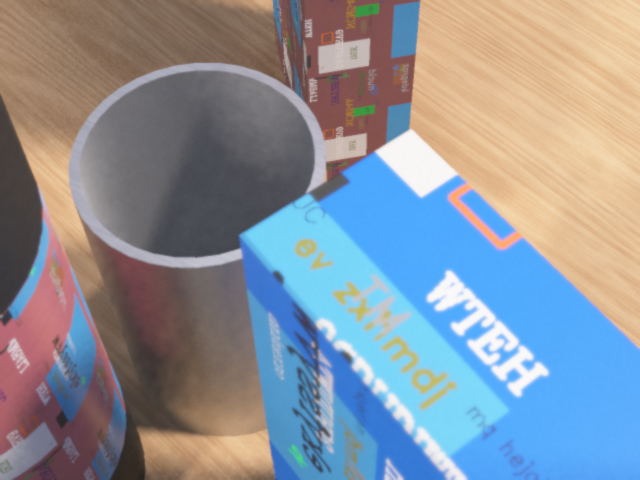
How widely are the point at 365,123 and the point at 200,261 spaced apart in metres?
0.142

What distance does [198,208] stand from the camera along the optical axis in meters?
0.370

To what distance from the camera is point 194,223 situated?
0.376 m

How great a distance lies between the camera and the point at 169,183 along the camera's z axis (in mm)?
352

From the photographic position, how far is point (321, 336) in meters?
0.184

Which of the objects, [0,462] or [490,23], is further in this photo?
[490,23]

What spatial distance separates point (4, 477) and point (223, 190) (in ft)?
0.430

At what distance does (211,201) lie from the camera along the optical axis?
36.8 cm

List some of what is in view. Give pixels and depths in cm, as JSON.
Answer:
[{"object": "mug", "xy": [191, 199], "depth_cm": 36.4}]

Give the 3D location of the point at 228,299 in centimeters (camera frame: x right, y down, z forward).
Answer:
(-2.5, 1.6, 29.0)

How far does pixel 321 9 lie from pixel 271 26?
0.446 feet

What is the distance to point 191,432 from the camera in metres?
0.370

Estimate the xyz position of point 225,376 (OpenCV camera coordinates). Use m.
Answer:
(-0.030, 0.043, 0.329)

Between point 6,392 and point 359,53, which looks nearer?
point 6,392

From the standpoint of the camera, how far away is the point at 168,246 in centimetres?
37.8

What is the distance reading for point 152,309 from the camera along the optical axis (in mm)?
299

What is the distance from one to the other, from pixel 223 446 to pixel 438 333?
20.2 centimetres

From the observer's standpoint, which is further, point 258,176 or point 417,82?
point 417,82
